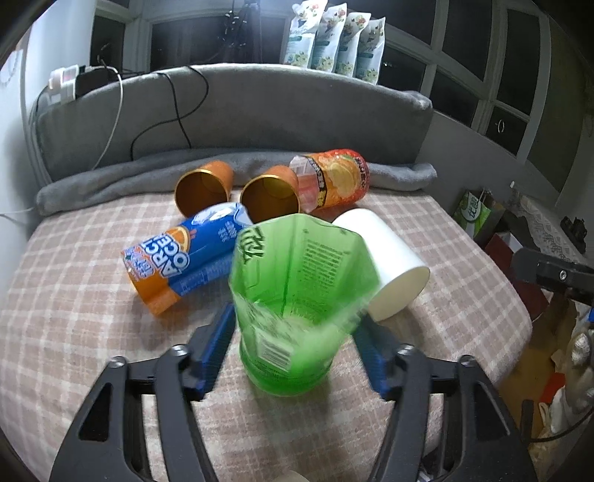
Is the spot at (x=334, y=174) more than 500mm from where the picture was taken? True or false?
False.
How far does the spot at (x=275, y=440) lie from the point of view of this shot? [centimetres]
Approximately 12cm.
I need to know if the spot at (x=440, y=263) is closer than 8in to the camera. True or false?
False.
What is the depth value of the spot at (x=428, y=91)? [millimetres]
Somewhere near 984mm.
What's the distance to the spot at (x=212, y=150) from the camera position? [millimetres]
The camera is 339mm from the spot at (x=212, y=150).
